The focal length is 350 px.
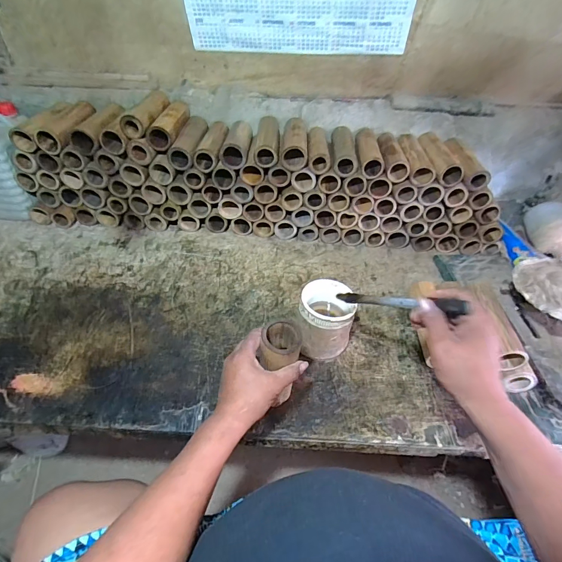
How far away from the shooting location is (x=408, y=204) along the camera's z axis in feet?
2.728

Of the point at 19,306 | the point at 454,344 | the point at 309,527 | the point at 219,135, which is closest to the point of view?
the point at 309,527

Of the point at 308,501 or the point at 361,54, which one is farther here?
the point at 361,54

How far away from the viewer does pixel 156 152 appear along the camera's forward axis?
77.6 cm

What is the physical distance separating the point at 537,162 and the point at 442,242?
0.332 meters

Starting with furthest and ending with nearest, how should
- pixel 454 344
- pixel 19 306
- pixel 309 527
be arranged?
pixel 19 306 → pixel 454 344 → pixel 309 527

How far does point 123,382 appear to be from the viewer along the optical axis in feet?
2.007

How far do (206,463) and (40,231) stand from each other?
2.594ft

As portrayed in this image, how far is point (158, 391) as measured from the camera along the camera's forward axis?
23.72 inches

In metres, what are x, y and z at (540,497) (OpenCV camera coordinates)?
(0.239, 0.199, 0.324)

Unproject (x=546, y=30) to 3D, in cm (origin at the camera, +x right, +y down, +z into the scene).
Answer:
(52.8, -49.9, 70.0)

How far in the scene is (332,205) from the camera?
33.22 inches

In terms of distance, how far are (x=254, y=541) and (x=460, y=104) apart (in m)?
0.963

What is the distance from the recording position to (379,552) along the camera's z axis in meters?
0.290

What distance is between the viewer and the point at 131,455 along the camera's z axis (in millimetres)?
1031

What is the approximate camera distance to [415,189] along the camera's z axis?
80.1 cm

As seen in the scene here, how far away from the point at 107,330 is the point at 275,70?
27.66 inches

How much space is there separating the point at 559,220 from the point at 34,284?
3.883 feet

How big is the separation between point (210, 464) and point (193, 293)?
423 millimetres

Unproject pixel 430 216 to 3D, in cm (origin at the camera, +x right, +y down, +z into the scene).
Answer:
(36.4, -15.7, 85.8)

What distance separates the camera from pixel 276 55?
2.652 feet

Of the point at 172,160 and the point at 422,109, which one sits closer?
the point at 172,160
